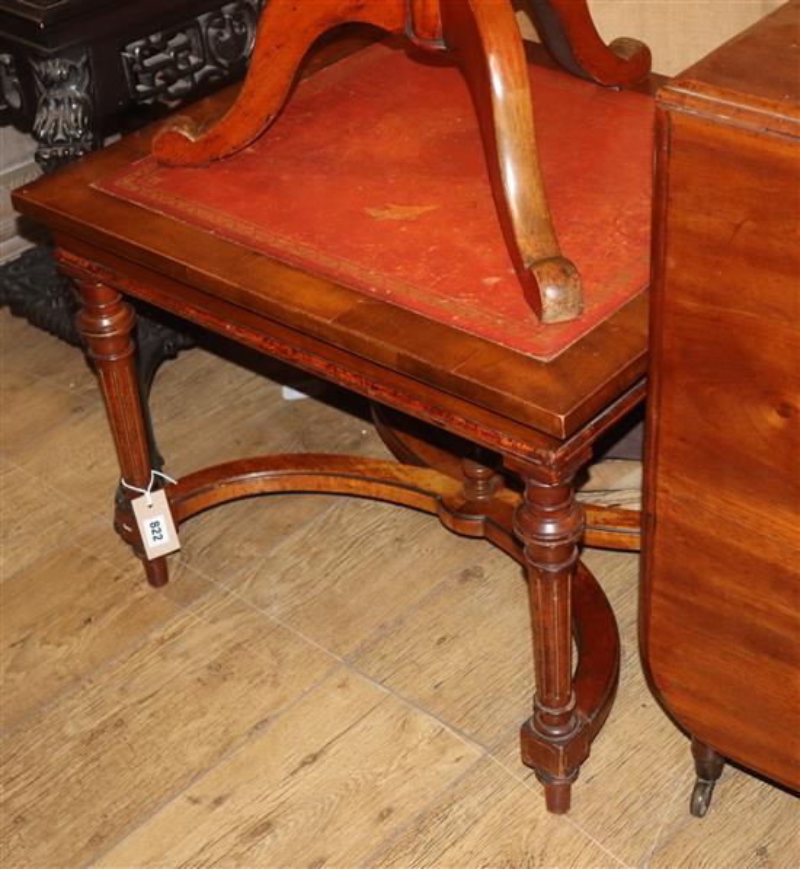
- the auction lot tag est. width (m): 0.04
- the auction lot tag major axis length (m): 0.07
